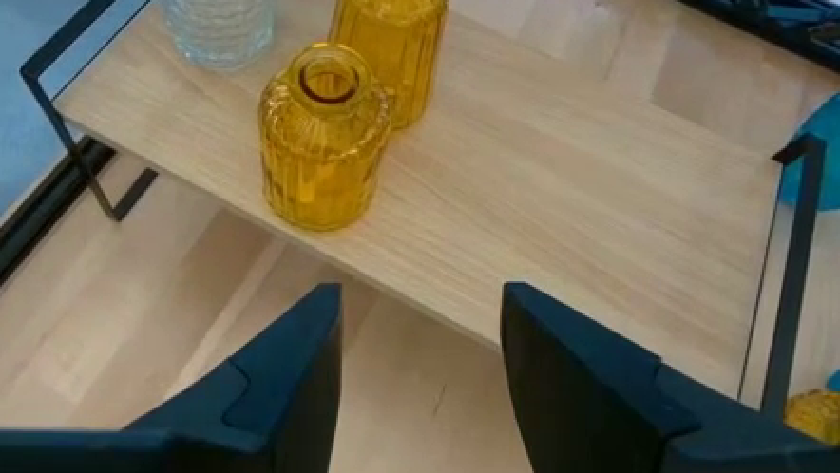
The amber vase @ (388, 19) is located 210 mm from the end effector's fingertips.
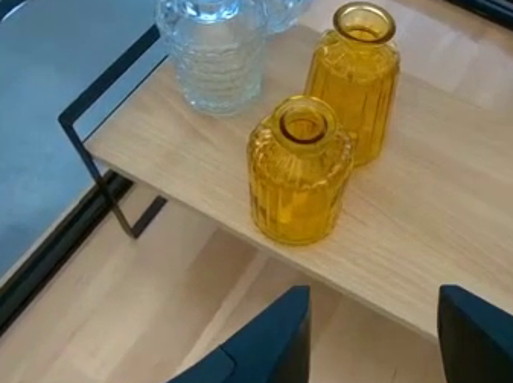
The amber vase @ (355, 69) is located 211 mm from the end effector's fingertips.
